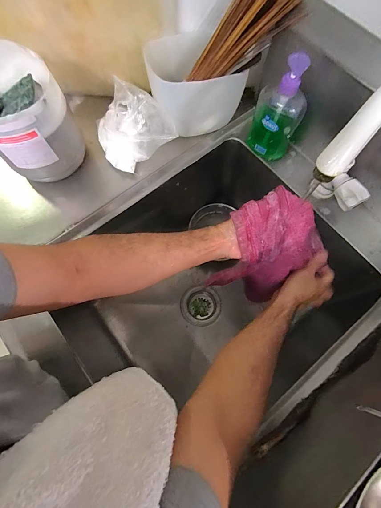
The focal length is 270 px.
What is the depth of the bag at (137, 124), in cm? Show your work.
Endpoints: (113, 77), (168, 142)
Actual size ~ 17.2 cm
Apparent size = sqrt((168 - 113)**2 + (142 - 77)**2) = 85 px
Depth = focal length * actual size / apparent size = 270 * 17.2 / 85 = 54.6 cm
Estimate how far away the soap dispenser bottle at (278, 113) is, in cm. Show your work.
Endpoints: (307, 54), (257, 155)
Actual size ~ 20.6 cm
Apparent size = sqrt((307 - 257)**2 + (155 - 54)**2) = 113 px
Depth = focal length * actual size / apparent size = 270 * 20.6 / 113 = 49.2 cm
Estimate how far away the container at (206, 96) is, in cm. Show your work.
Endpoints: (146, 72), (248, 72)
Actual size ~ 20.3 cm
Apparent size = 248 - 146 = 102 px
Depth = focal length * actual size / apparent size = 270 * 20.3 / 102 = 53.7 cm
